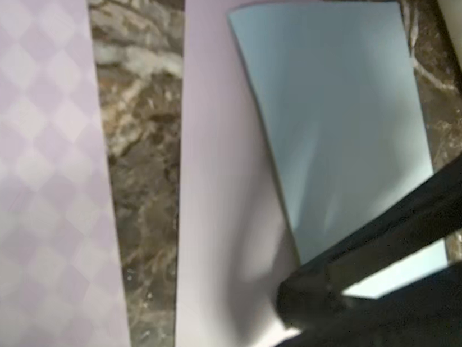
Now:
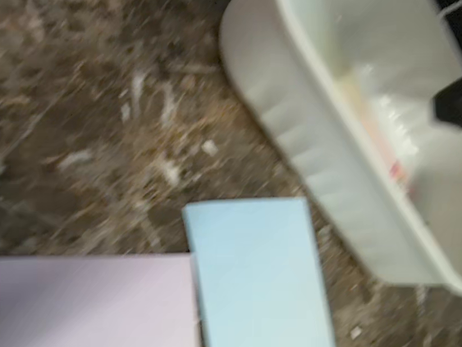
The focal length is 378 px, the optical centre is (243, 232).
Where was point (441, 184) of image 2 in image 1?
out of view
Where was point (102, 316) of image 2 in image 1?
[321, 64]
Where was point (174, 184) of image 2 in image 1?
out of view
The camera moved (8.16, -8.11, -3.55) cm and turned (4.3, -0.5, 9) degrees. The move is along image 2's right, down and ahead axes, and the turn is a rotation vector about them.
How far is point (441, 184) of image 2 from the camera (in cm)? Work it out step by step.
In image 1: out of view, so can't triangulate
Depth by eye ≈ 33.2 cm
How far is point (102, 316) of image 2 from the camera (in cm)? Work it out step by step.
In image 1: (321, 64)
Lens distortion: small, but non-square pixels can throw off triangulation
Depth by eye ≈ 16.6 cm
